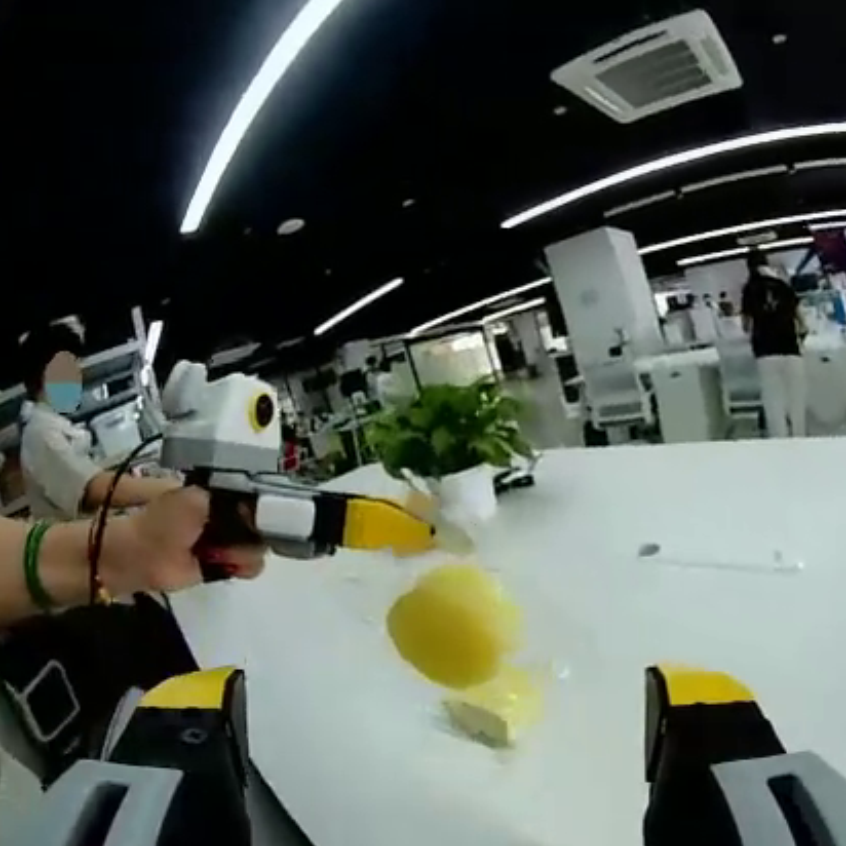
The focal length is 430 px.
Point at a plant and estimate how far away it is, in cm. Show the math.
Position in the image: (456, 428)
Opposite edges: (371, 443), (519, 416)
Size in the image = sqrt((519 - 371)**2 + (443 - 416)**2) = 150 px
Actual size ~ 33.3 cm
Distance = focal length * actual size / size in the image = 430 * 33.3 / 150 = 95.5 cm
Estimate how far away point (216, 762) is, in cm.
6.3
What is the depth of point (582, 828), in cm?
24.6
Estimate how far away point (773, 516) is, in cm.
56.6
